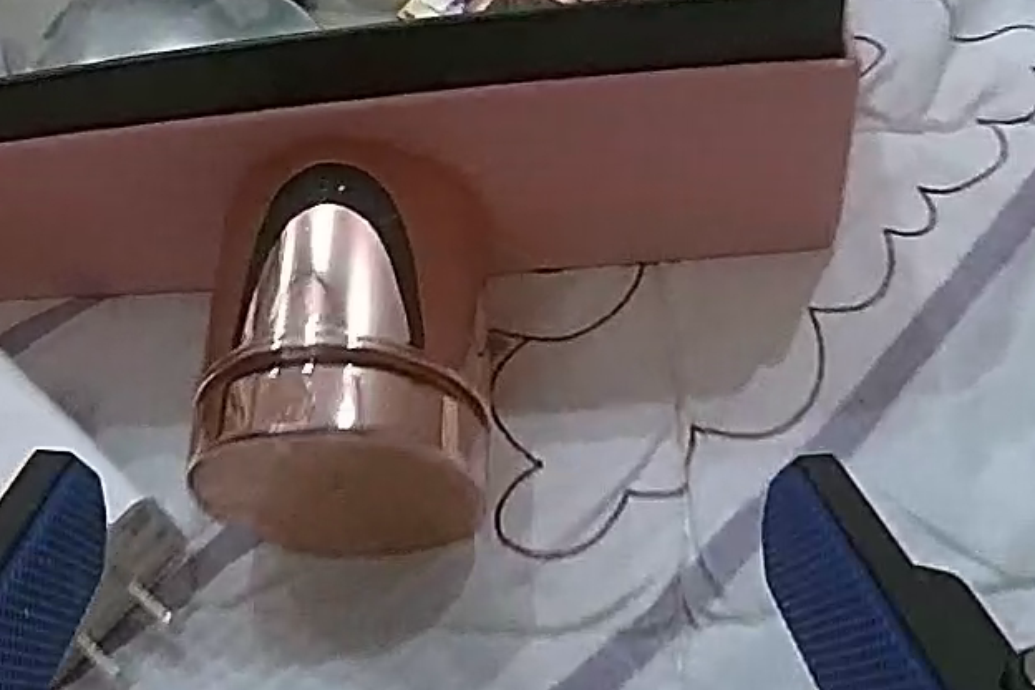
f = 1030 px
Input: With the least rotation, the arm should get the rose-gold cup off the edge of the image. Should the camera yaw right or left?
(A) right
(B) left
Output: (A) right
Input: Nudging the rose-gold cup so it sits nearer the image's vertical centre line means moving it which way, left or right?
(A) right
(B) left
Output: (A) right
